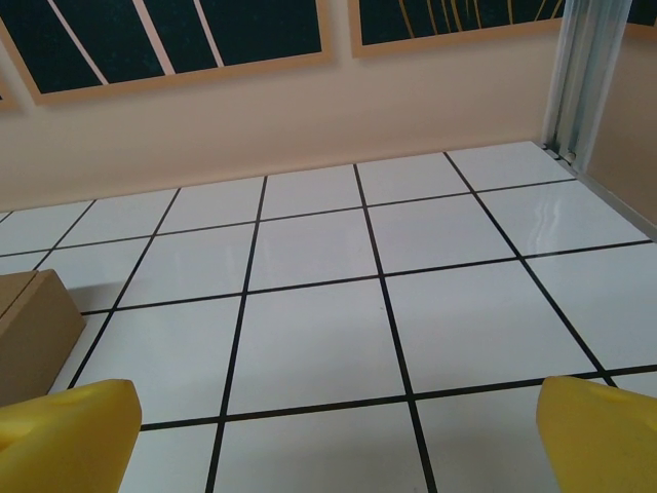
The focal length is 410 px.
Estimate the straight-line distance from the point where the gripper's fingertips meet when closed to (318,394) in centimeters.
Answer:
13.3

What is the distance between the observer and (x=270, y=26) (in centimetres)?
40.9

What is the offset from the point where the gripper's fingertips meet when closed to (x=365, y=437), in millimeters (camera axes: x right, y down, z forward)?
(16, 56, 103)

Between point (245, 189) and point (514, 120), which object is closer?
point (245, 189)

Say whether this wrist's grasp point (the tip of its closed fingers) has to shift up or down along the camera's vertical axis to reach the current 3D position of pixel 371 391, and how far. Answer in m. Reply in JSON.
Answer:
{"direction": "down", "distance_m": 0.041}

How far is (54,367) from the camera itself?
9.93 inches

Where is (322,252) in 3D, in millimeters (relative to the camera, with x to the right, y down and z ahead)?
(-4, 1, 324)

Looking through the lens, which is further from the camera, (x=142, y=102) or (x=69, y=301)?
(x=142, y=102)

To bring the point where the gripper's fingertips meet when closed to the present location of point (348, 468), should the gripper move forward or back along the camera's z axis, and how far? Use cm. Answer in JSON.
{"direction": "forward", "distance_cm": 9.1}

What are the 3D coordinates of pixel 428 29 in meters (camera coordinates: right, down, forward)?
(0.104, -0.229, 0.416)

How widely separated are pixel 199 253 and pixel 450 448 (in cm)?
24.7

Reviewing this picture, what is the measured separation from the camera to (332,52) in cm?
42.5

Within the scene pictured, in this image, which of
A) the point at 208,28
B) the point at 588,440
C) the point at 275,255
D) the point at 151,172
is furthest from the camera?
the point at 151,172

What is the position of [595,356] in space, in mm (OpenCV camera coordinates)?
(143, 57, 215)

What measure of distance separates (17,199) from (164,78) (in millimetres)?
250

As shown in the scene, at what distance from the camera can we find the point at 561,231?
30.7cm

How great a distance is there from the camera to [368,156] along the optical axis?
48.7 centimetres

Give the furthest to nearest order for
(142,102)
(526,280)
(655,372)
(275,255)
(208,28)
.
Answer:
(142,102) → (208,28) → (275,255) → (526,280) → (655,372)

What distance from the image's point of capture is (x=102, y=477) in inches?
3.18

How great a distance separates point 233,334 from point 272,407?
0.064 meters

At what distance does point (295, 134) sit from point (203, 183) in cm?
12.9

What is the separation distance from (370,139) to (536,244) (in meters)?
0.243

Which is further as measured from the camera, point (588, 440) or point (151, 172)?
point (151, 172)

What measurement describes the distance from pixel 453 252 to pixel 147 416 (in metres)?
0.228

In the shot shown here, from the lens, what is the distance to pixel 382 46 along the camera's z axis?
423 millimetres

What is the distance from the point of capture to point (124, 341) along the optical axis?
271 mm

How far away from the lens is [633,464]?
6.5 cm
